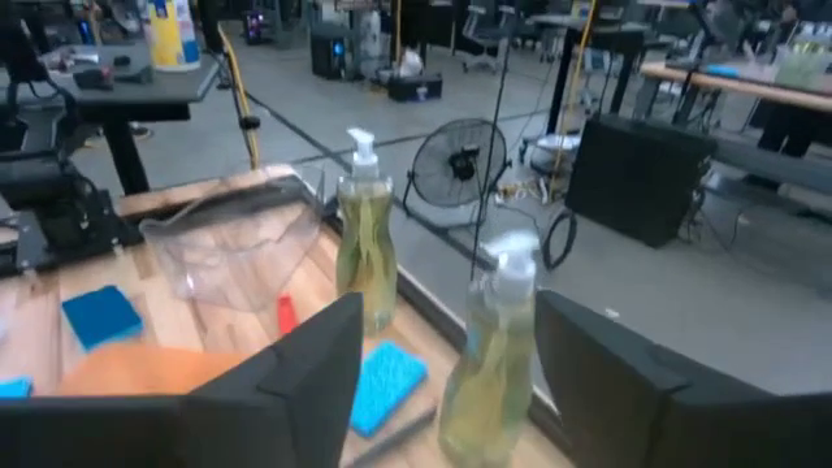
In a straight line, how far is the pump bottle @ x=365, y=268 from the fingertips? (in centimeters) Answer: 38.1 centimeters
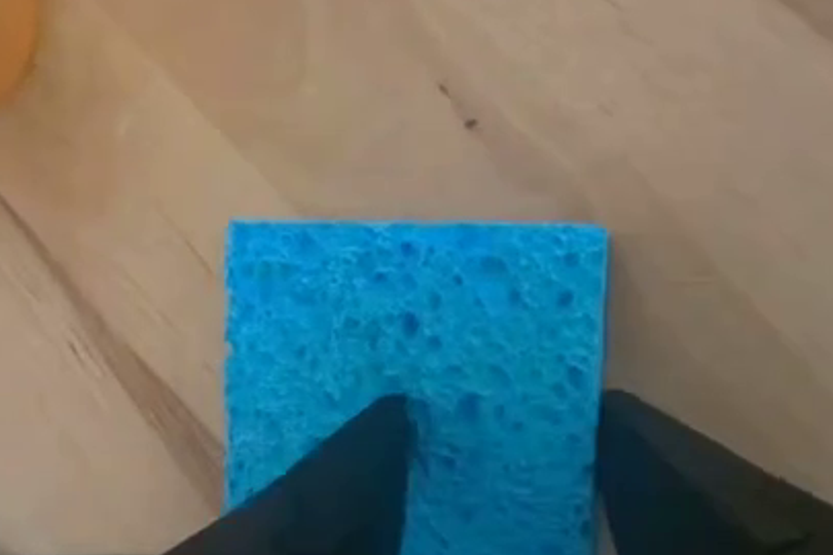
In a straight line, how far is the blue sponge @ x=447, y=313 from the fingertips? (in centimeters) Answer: 2.1 centimeters
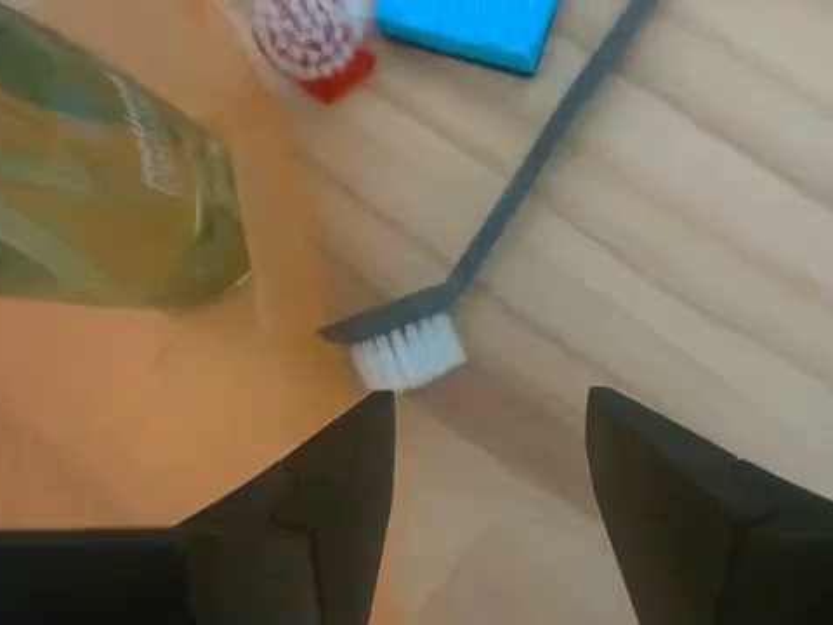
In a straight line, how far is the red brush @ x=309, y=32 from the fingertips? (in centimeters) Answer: 15.5 centimeters
